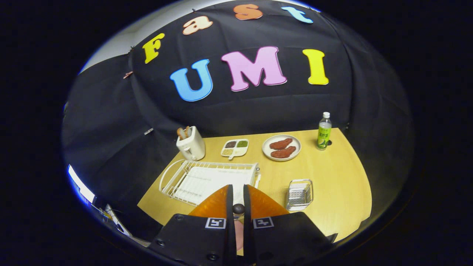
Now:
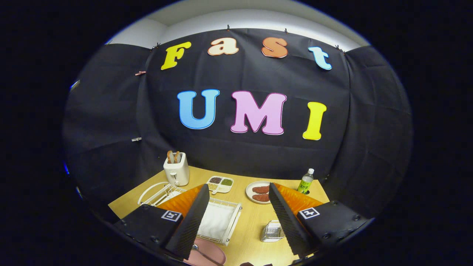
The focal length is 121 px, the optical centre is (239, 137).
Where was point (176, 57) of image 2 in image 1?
[155, 48]
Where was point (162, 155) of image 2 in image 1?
[175, 137]
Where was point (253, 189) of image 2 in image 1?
[270, 145]
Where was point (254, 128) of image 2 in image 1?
[254, 82]
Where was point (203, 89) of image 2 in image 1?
[192, 63]
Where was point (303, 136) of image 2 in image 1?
[310, 82]
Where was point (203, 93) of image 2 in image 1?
[193, 66]
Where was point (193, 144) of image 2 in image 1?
[200, 116]
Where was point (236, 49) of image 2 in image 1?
[210, 22]
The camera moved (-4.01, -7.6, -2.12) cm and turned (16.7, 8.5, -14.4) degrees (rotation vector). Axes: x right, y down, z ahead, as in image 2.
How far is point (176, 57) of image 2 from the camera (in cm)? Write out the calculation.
In image 1: (155, 48)
Lens distortion: too large to triangulate
Depth by eye ≈ 67.1 cm
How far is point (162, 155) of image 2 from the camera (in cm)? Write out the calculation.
In image 1: (175, 137)
Lens distortion: too large to triangulate
Depth by eye ≈ 89.7 cm
